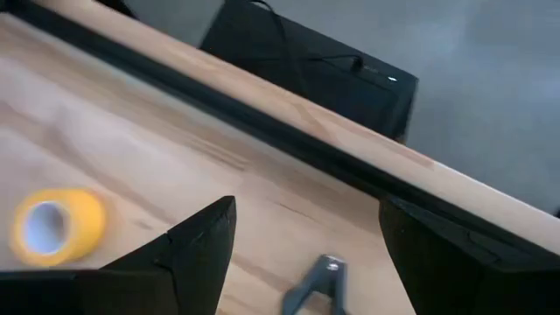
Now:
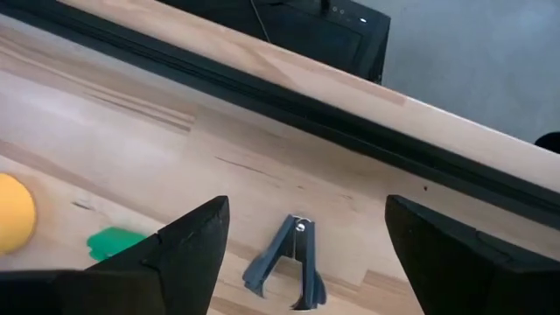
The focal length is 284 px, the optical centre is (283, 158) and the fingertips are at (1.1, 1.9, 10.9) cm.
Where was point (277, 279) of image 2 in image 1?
[310, 313]
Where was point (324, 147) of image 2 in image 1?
[357, 196]
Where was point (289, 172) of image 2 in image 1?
[326, 216]
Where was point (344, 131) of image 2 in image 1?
[376, 185]
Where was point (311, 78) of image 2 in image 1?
[350, 137]
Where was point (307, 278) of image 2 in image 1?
[335, 313]
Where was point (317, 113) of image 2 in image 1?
[352, 166]
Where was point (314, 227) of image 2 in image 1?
[346, 269]
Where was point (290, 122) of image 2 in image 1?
[329, 172]
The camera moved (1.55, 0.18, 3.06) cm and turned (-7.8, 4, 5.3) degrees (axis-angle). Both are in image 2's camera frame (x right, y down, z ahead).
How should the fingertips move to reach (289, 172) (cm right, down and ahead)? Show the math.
Same point in image 1: (326, 216)
Lens distortion: small
Without the rotation = (326, 216) rotated by (7.8, -4, -5.3) degrees = (309, 173)
Parallax in x = 309 - 289 = 20 px
Pixels from centre = 309 - 283 = 26 px
Depth = (focal length * move right - pixels from centre * move ahead) / parallax = (284 * 1.55 - 26 * 3.06) / 20 = (440.2 - 79.56) / 20 = 360.64 / 20 = 18.0 cm
Right of the camera = (x - centre x) * depth / focal length = (289 - 283) * 18.0 / 284 = 0.4 cm
Down from the camera = (y - centre y) * depth / focal length = (172 - 158) * 18.0 / 284 = 0.9 cm
Offset = (right, down, depth) - fingertips = (0.4, 0.9, 18.0) - (1.1, 1.9, 10.9) = (-0.7, -1.0, 7.1) cm
Would the fingertips close on that exact spot? no
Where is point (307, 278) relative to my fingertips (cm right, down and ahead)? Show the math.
Same point in image 1: (335, 313)
Lens distortion: small
Without the rotation = (335, 313) rotated by (7.8, -4, -5.3) degrees = (324, 261)
Parallax in x = 324 - 307 = 17 px
Pixels from centre = 324 - 283 = 41 px
Depth = (focal length * move right - pixels from centre * move ahead) / parallax = (284 * 1.55 - 41 * 3.06) / 17 = (440.2 - 125.46) / 17 = 314.74 / 17 = 18.5 cm
Right of the camera = (x - centre x) * depth / focal length = (307 - 283) * 18.5 / 284 = 1.6 cm
Down from the camera = (y - centre y) * depth / focal length = (278 - 158) * 18.5 / 284 = 7.8 cm
Offset = (right, down, depth) - fingertips = (1.6, 7.8, 18.5) - (1.1, 1.9, 10.9) = (0.5, 5.9, 7.6) cm
Would the fingertips close on that exact spot? no
